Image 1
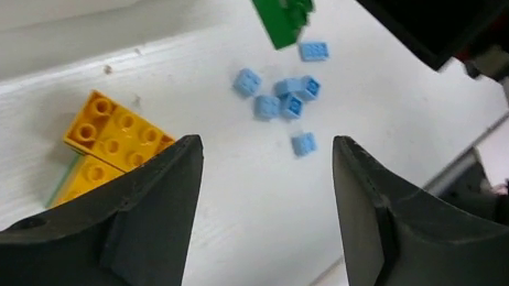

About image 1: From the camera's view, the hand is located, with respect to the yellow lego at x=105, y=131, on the right.
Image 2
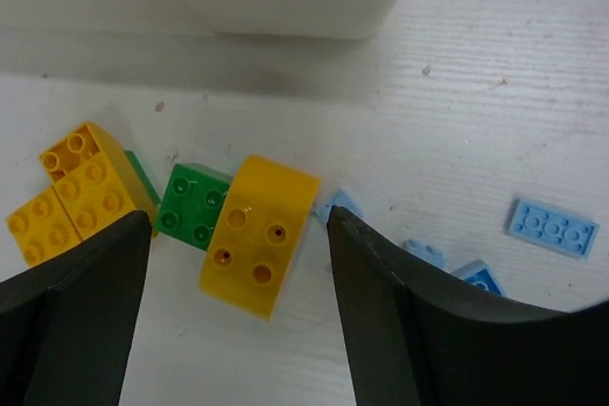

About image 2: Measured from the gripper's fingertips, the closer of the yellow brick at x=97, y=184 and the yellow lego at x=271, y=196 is the yellow lego.
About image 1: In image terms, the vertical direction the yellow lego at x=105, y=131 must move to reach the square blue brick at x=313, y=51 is up.
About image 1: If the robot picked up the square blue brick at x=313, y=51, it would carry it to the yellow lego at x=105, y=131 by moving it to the left in the frame.
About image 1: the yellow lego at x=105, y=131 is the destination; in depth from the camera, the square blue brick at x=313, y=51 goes closer
